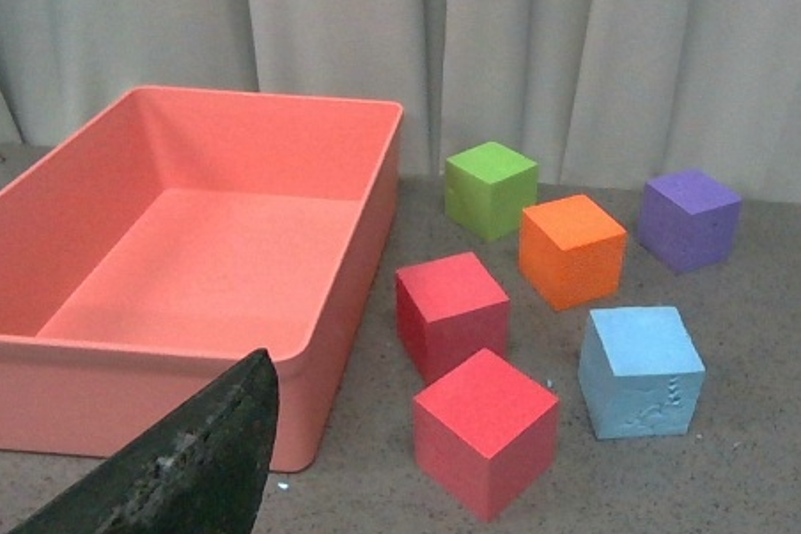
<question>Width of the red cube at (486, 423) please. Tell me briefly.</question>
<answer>I'd estimate 3.2 inches.</answer>
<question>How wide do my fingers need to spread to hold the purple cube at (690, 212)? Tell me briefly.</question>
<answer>Around 3.2 inches, I'd say.</answer>
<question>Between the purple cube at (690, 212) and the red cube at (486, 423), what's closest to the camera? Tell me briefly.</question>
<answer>Closer: the red cube</answer>
